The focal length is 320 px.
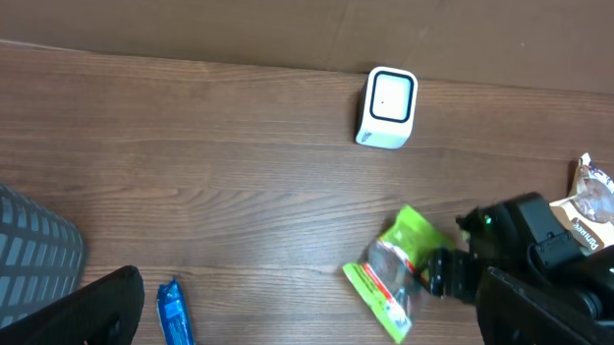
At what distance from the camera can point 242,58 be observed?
2.015ft

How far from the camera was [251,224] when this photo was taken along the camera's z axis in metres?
0.523

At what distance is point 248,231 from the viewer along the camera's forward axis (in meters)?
0.519

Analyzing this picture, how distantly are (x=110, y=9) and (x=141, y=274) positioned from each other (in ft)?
1.392

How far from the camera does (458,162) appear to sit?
0.617 metres

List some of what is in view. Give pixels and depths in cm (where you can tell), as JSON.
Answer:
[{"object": "scanner", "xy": [390, 106], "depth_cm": 55.0}, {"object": "grey mesh basket", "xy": [31, 239]}]

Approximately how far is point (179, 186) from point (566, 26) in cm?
70.5

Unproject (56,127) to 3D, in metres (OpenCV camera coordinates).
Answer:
(-0.419, -0.076, 0.529)

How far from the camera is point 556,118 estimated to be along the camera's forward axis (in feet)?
2.253

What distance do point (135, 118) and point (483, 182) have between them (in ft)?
2.140

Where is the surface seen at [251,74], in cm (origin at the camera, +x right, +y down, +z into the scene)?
(-10.8, -18.9, 61.3)

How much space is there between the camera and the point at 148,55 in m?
0.594

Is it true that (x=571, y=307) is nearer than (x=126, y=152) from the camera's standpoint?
Yes

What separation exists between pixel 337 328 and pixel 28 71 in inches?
26.81

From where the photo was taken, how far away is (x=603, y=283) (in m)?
0.273

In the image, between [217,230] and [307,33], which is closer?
[217,230]

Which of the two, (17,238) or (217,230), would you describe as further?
(217,230)

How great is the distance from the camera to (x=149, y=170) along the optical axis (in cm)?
52.8
